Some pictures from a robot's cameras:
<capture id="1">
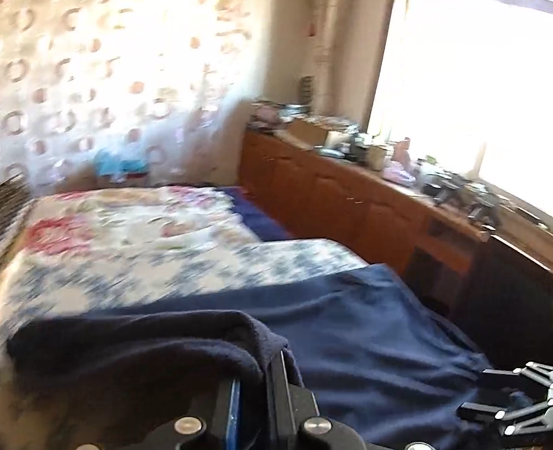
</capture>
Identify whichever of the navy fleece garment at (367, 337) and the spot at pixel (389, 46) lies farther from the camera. Comparing the spot at pixel (389, 46) and the navy fleece garment at (367, 337), the more distant object is the spot at pixel (389, 46).
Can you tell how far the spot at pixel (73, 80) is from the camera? Seen from the camera, the spot at pixel (73, 80) lies at a depth of 5.0 ft.
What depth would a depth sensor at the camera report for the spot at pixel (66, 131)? The image puts the spot at pixel (66, 131) at a depth of 5.3 ft.
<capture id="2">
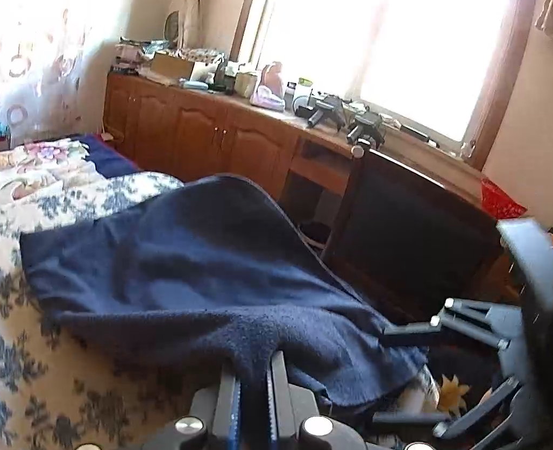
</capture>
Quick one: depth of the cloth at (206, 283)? Measured from the camera, the cloth at (206, 283) is 0.9 ft away.
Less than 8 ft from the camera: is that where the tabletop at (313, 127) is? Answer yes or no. Yes
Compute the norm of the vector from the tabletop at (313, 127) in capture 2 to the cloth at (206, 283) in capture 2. The distance from the tabletop at (313, 127) in capture 2 to the cloth at (206, 283) in capture 2 is 3.9 ft.
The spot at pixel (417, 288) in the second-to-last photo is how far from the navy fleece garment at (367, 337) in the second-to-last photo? The 3D distance between the navy fleece garment at (367, 337) in the second-to-last photo and the spot at pixel (417, 288) in the second-to-last photo comes to 4.3 ft.
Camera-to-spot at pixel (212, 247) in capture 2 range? The distance from the camera to the spot at pixel (212, 247) in capture 2 is 1.0 ft.
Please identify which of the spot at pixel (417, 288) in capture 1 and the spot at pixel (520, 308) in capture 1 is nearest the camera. Looking at the spot at pixel (417, 288) in capture 1 and the spot at pixel (520, 308) in capture 1, the camera sits closer to the spot at pixel (520, 308) in capture 1.
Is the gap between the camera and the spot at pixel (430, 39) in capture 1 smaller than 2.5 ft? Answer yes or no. No
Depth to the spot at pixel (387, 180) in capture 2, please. The distance from the camera to the spot at pixel (387, 180) in capture 2 is 2.5 ft.
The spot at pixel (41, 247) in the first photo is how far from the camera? The camera is separated from the spot at pixel (41, 247) in the first photo by 2.7 ft.
